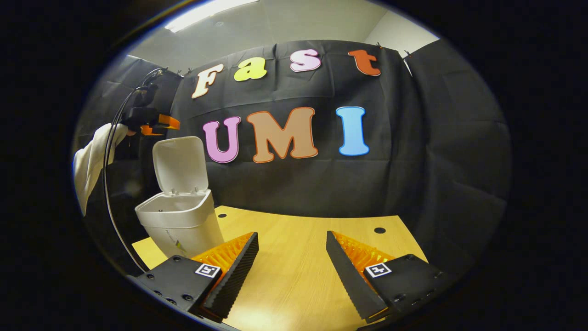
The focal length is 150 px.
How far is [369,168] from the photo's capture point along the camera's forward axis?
2.278ft

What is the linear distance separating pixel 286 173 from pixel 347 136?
38.1 cm

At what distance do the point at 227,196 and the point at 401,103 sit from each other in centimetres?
124.3

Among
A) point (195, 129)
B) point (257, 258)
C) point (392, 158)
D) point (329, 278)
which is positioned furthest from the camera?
point (195, 129)

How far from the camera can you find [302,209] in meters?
0.820

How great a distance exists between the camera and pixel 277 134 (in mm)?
754

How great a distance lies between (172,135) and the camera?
86.3 cm

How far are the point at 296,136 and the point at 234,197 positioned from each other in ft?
1.855

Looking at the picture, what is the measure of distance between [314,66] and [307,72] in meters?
0.073

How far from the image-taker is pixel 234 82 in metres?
0.739

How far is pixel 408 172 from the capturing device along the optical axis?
0.639m

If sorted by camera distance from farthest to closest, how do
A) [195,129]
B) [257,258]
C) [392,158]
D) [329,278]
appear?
[195,129]
[392,158]
[257,258]
[329,278]

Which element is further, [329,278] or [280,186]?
[280,186]

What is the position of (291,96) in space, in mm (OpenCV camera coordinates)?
(0, -505, 699)

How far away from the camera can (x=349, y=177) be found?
72.7cm

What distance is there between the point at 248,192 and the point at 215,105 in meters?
0.682

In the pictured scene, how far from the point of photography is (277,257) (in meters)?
0.456

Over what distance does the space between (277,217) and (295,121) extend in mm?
571

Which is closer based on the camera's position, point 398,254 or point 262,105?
point 398,254

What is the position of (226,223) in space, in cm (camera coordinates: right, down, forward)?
(-33.7, 25.4, 70.6)

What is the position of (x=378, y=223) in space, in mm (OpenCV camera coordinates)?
(418, 234, 612)

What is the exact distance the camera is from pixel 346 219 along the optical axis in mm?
699

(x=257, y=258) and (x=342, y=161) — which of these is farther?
(x=342, y=161)
